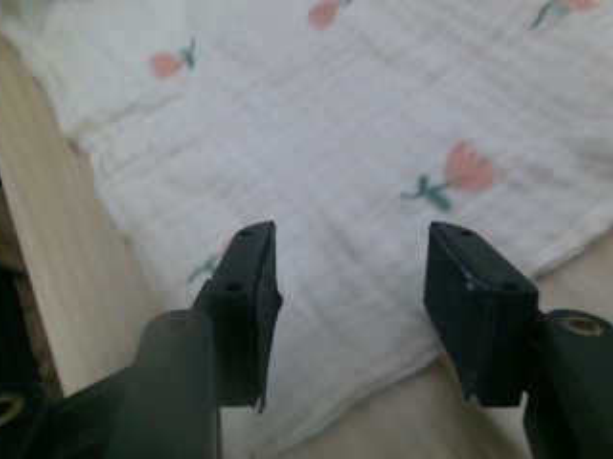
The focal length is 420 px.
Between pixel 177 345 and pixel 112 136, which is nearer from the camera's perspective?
pixel 177 345

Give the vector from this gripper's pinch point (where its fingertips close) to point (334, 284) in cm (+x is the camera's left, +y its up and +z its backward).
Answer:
(0.3, -1.0, -1.2)

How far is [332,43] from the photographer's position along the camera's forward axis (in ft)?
0.563

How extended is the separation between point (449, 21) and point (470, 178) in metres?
0.074

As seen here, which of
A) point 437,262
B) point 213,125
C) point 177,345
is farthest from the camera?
point 213,125

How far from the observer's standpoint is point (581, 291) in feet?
0.355

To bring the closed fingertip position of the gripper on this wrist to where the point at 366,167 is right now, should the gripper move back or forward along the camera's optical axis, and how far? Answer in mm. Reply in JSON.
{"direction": "forward", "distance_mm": 28}

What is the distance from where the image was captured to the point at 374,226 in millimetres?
130

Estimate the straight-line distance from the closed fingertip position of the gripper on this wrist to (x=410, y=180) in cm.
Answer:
3.9

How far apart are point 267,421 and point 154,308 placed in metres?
0.052

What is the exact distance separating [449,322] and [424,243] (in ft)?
0.142

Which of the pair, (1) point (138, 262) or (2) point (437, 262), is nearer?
(2) point (437, 262)

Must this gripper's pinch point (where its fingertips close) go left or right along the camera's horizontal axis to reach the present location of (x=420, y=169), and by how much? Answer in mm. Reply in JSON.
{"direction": "right", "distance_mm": 26}

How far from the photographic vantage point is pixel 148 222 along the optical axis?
151 millimetres

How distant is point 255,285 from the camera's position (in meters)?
0.073

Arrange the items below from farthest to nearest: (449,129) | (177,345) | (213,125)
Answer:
(213,125)
(449,129)
(177,345)

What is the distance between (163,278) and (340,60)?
0.352 feet

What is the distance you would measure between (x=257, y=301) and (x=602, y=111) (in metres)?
0.129

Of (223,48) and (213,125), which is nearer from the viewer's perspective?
(213,125)

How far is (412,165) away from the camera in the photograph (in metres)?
0.137

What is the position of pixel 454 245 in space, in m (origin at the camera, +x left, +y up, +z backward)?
(-0.030, -0.003, -0.083)

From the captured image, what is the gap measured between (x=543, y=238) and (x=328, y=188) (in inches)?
2.61

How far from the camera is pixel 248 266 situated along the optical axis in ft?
0.260

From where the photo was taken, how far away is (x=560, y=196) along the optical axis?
0.397ft

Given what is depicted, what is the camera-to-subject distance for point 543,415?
6.3cm

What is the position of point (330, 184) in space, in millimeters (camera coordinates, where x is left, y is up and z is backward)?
(-8, 15, -140)

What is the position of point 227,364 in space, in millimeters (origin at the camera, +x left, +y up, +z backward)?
(14, -23, -72)
